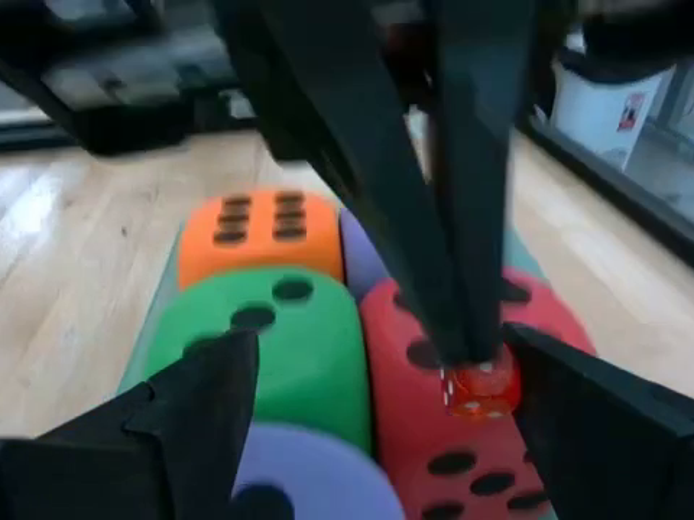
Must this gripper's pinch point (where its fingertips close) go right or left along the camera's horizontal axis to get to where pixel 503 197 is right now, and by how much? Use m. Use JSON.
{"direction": "right", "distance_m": 0.020}

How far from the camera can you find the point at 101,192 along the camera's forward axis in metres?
0.452

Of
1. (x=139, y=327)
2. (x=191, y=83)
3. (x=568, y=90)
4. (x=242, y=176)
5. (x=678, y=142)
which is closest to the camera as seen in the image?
(x=191, y=83)

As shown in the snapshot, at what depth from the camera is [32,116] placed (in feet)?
1.939

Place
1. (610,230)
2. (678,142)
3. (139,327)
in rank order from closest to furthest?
(139,327), (610,230), (678,142)

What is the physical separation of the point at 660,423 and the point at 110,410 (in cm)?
7.4

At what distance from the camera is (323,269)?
21.3cm

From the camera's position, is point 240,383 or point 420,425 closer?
point 240,383

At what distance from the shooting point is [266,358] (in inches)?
5.98

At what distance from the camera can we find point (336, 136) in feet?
0.277

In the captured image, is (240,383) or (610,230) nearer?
(240,383)

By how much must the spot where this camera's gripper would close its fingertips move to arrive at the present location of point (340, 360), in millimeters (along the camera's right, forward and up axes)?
(-9, 48, -14)

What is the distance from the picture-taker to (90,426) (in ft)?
0.196

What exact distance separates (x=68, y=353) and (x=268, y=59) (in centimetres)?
26.1

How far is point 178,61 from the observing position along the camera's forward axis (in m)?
0.112

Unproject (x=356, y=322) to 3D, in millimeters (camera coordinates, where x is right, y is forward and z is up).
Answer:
(3, 173, -23)

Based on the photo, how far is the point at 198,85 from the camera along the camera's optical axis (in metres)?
0.122

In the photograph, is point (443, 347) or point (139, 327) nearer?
point (443, 347)

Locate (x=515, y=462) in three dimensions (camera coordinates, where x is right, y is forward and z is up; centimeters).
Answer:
(5.7, 15.9, -6.8)

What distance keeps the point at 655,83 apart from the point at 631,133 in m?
0.215

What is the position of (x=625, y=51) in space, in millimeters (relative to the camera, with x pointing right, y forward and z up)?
(79, 136, 59)

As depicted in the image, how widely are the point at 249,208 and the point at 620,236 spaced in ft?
0.910

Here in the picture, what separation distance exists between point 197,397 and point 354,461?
0.070 meters

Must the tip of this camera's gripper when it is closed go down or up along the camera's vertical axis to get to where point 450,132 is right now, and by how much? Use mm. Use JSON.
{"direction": "up", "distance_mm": 42}

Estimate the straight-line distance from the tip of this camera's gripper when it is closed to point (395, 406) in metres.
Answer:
0.051

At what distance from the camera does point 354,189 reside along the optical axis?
8.7 centimetres

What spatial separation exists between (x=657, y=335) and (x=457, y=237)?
25.2cm
